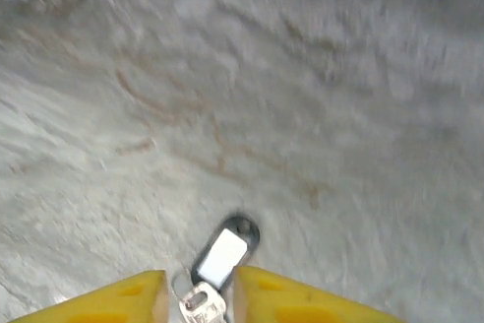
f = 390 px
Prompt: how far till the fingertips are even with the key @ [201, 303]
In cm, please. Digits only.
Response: 7.9

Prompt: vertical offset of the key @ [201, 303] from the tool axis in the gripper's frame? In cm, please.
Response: down by 9.5

